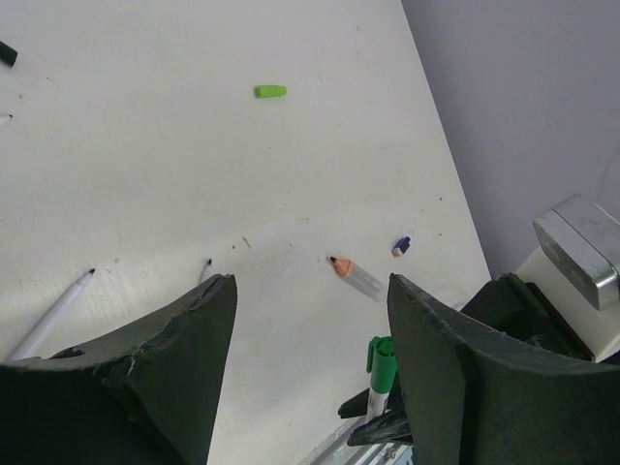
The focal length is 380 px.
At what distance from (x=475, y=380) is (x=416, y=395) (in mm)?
44

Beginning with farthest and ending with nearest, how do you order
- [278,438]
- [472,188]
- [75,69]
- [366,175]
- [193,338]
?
[472,188] → [366,175] → [278,438] → [75,69] → [193,338]

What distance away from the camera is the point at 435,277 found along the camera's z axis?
0.599m

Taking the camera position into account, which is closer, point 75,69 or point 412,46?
point 75,69

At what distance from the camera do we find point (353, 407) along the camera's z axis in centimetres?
22.6

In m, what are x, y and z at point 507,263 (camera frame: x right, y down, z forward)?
(0.384, 0.054, 0.736)

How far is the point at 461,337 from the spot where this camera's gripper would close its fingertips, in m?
0.073

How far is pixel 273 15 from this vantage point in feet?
1.580

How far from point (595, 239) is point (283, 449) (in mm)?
336

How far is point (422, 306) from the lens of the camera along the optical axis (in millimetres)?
107

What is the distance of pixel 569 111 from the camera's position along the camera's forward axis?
1.981 feet

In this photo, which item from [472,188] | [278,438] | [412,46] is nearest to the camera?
[278,438]

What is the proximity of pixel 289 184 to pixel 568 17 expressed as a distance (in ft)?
1.694

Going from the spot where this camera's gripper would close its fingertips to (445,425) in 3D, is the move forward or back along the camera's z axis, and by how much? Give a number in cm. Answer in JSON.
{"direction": "back", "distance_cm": 6.6}

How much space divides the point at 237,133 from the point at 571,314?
1.124ft

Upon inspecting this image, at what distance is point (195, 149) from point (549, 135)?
58.0 centimetres

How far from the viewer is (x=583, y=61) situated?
57.5cm

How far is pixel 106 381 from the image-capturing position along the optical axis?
5.7 cm

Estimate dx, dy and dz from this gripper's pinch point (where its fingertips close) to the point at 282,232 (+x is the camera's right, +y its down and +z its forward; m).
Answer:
(-0.031, -0.023, 0.277)

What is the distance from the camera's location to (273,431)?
0.372m

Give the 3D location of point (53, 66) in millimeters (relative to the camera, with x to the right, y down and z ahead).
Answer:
(-212, -140, 310)

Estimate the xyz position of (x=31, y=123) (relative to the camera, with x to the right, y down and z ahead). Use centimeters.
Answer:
(-21.7, -8.8, 29.2)

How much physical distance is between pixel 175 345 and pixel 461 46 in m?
0.772

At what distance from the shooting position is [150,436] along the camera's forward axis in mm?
73

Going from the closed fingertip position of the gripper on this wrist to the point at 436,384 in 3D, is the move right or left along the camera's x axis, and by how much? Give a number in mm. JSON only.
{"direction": "right", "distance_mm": 30}

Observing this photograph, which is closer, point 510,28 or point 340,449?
point 340,449
